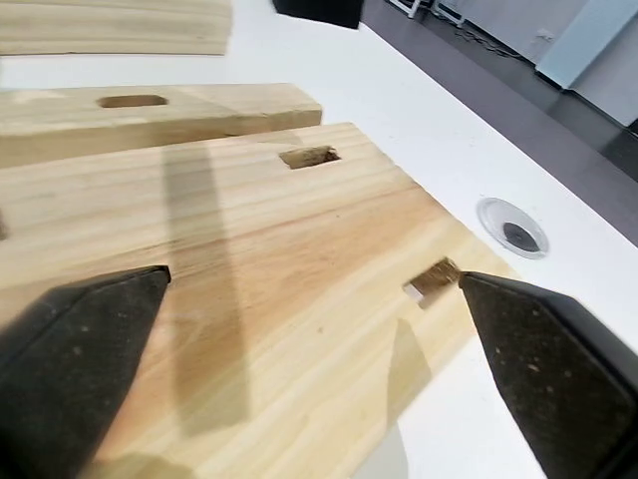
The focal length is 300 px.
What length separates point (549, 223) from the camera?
249mm

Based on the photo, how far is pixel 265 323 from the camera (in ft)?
0.315

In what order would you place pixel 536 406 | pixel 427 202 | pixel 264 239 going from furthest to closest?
pixel 427 202
pixel 264 239
pixel 536 406

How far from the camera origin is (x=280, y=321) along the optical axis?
0.098m

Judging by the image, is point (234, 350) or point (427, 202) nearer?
point (234, 350)

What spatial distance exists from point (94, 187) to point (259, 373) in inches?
3.46

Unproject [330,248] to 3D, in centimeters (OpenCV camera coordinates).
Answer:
(0.5, -0.3, 12.1)

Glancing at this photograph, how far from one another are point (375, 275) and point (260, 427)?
0.066 m

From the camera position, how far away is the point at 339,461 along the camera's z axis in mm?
79

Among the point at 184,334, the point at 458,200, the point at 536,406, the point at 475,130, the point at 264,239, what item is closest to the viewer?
the point at 536,406

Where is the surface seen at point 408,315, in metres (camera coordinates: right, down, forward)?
(0.034, 0.022, 0.112)

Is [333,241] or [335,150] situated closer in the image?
[333,241]

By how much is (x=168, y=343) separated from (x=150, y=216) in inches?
1.89

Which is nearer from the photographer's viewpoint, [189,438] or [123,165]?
[189,438]

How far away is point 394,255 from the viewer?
0.419 feet

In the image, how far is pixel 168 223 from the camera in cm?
10.8

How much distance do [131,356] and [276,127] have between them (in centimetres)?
14.1

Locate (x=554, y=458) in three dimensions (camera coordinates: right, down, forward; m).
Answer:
(0.050, 0.042, 0.063)

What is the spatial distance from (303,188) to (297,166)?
0.027m

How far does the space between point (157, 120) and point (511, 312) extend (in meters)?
0.154

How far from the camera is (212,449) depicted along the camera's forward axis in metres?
0.073

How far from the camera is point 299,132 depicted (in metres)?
0.164

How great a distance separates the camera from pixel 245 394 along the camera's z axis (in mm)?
82
